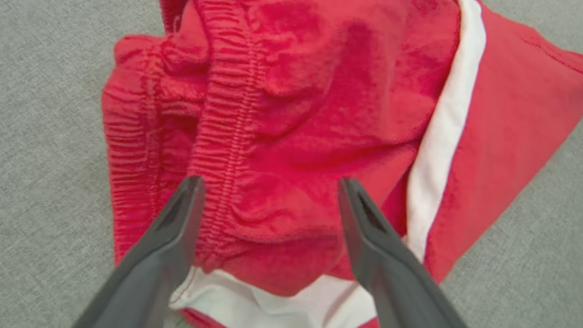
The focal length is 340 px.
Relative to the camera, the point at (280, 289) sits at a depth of 123 mm.
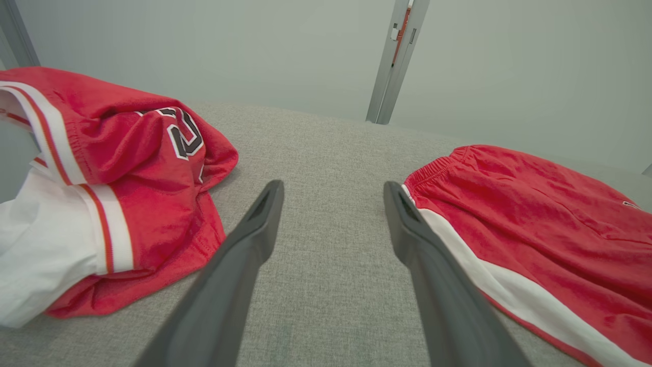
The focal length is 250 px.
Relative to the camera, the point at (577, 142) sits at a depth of 756 mm.
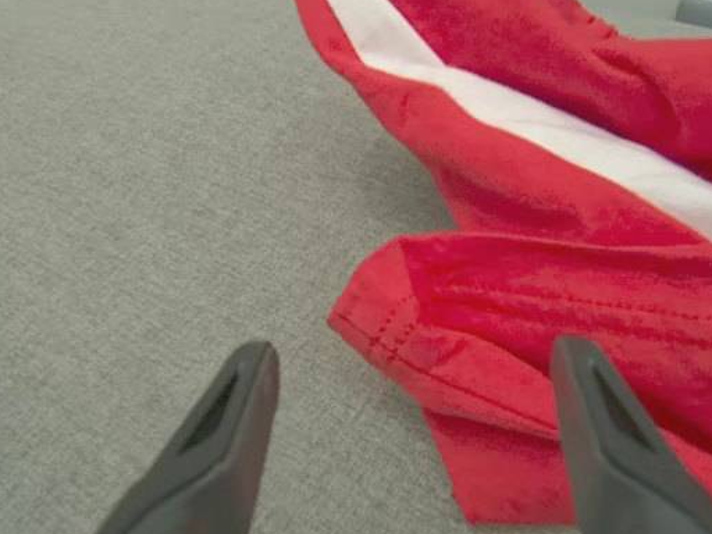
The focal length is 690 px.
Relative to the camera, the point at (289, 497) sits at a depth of 167 mm.
